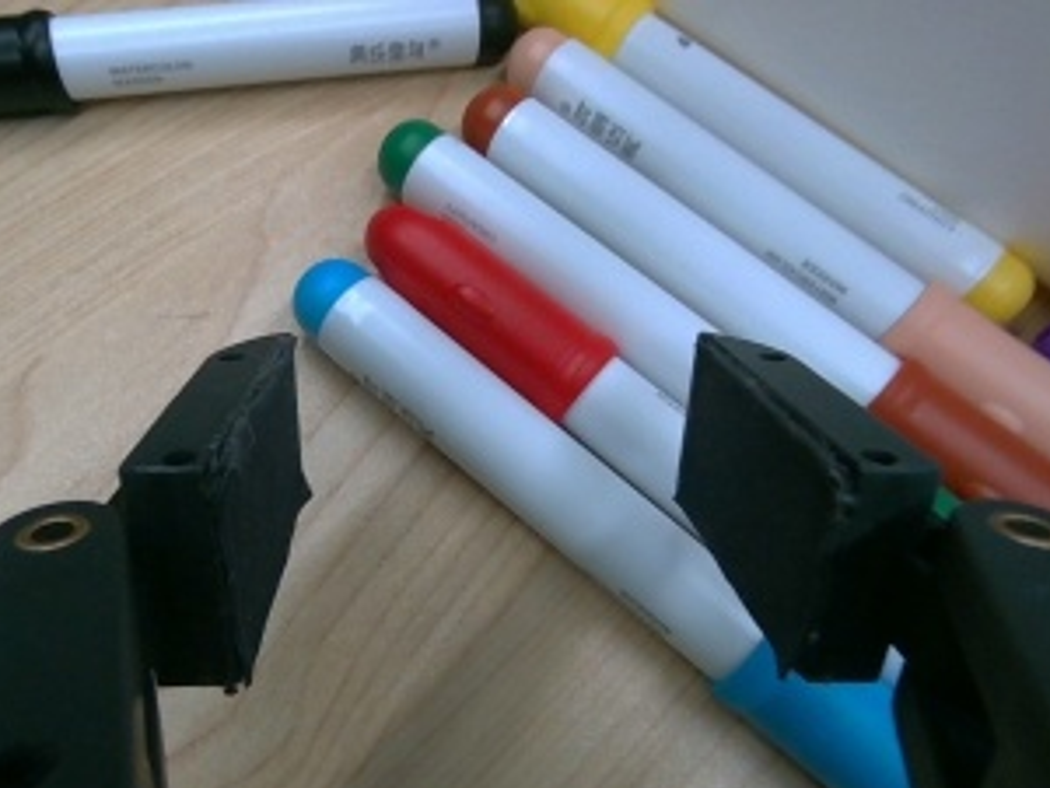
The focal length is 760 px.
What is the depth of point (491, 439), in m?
0.117
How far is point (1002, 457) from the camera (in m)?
0.118
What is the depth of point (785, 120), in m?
0.143
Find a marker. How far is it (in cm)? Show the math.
Pixel: (603, 527)
Opposite edges: (591, 577), (652, 504)
Size in the image = √((652 − 591)² + (577 − 504)²) = 95 px
Physical size ≈ 1.4 cm
Depth = focal length × physical size / size in the image = 760 × 1.4 / 95 = 11.2 cm
